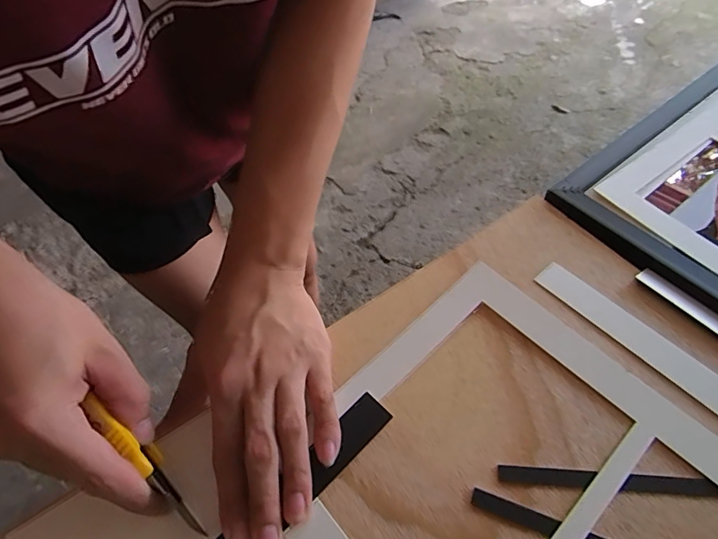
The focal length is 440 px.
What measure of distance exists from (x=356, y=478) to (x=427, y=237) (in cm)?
111.5

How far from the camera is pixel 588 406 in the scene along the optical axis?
277mm

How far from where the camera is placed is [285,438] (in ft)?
0.842

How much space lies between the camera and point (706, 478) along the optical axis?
0.805 feet

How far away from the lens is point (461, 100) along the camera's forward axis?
5.717 ft

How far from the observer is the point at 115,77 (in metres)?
0.243

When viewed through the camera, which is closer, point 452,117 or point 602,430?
point 602,430

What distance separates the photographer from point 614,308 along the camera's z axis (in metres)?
0.314

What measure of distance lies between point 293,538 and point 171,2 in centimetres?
30.6

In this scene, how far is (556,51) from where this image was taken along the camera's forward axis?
6.337 ft

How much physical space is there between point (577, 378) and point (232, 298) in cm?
23.6

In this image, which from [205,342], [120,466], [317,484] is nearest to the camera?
[120,466]

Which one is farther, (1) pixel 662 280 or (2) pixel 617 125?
(2) pixel 617 125

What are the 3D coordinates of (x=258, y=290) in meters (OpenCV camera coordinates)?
(-0.066, 0.014, 0.300)

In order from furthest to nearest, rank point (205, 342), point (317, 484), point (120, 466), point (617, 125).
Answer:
1. point (617, 125)
2. point (205, 342)
3. point (317, 484)
4. point (120, 466)

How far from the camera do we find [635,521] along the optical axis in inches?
9.38

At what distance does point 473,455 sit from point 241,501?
0.451 ft

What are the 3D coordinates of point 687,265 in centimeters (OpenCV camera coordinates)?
(25.2, -0.3, 32.4)

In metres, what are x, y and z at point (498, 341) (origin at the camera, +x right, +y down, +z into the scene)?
(0.100, 0.051, 0.309)

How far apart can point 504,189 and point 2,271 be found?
4.527 feet

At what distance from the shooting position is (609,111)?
1.646 metres

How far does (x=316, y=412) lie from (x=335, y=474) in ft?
0.125
